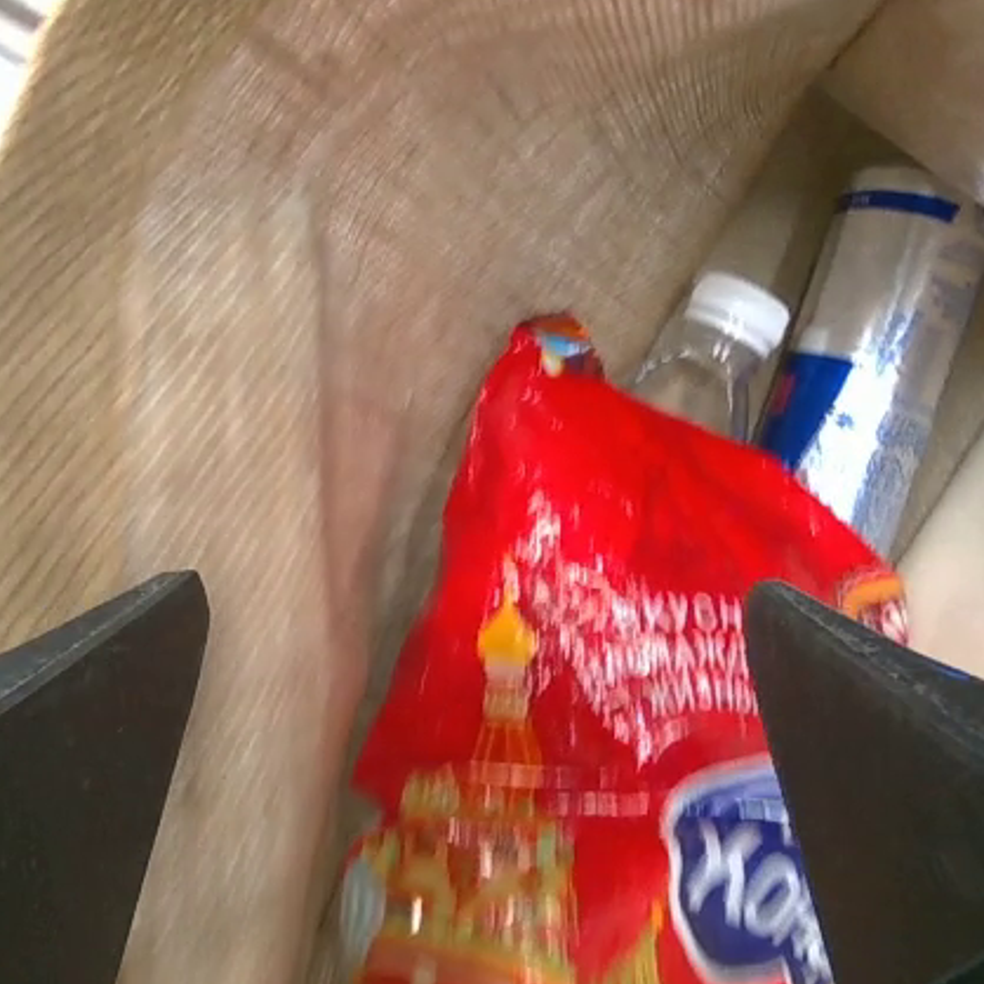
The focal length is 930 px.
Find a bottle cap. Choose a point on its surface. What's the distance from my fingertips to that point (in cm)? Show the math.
Where the fingertips would meet: at (472, 598), depth ~ 14.9 cm
Bottle cap: at (726, 302), depth ~ 29.9 cm
Ahead = object depth - fingertip depth = 29.9 - 14.9 = 15.0 cm
Right of the fingertips ~ 8.1 cm
Down from the fingertips ~ -7.8 cm
Distance = sqrt(ahead**2 + right**2 + down**2) = sqrt(15.0**2 + 8.1**2 + (-7.8)**2) = 18.7 cm
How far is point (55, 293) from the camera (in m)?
0.122
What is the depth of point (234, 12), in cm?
13.0
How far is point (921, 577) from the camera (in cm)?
31.9
